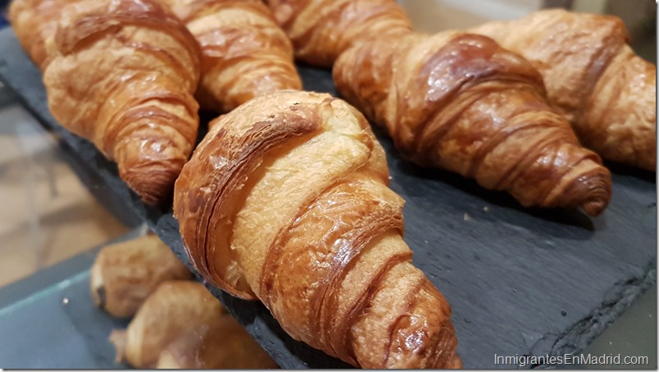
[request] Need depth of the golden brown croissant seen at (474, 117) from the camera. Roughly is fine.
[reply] 0.36 meters
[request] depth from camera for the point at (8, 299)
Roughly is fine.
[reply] 0.34 meters
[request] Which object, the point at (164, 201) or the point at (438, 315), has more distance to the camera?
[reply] the point at (164, 201)
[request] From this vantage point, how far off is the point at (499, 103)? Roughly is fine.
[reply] 0.36 meters
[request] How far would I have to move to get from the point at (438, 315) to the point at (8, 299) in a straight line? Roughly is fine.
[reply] 0.18 meters
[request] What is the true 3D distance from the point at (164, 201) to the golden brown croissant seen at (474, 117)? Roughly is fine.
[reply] 0.14 meters
